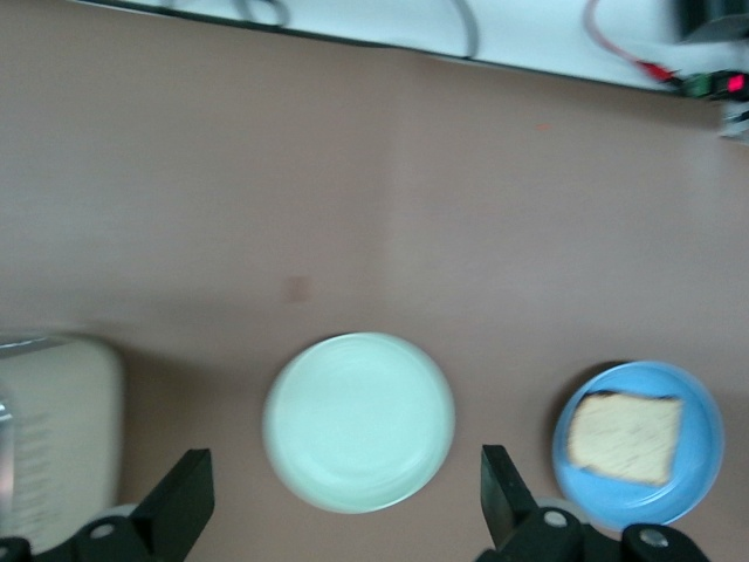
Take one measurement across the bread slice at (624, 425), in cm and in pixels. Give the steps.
Actual size ≈ 9.8 cm
Opposite edges: (616, 478), (630, 394)
Size in the image = √((630 - 616)² + (478 - 394)²) = 85 px
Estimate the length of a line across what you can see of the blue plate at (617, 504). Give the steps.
Actual size ≈ 20.7 cm
Opposite edges: (552, 455), (723, 433)
Size in the image = √((723 - 552)² + (455 - 433)²) = 172 px
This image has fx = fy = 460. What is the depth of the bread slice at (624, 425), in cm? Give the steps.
Distance = focal length · actual size / size in the image = 460 · 9.8 / 85 = 53.0 cm
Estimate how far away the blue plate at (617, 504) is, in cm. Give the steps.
Distance = focal length · actual size / size in the image = 460 · 20.7 / 172 = 55.4 cm
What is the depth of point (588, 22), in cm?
53.2
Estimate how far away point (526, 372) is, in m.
0.537
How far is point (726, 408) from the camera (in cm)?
55.4
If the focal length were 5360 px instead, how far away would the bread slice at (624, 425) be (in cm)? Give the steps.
Distance = focal length · actual size / size in the image = 5360 · 9.8 / 85 = 618.0 cm
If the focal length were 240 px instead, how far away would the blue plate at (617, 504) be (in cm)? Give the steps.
Distance = focal length · actual size / size in the image = 240 · 20.7 / 172 = 28.9 cm
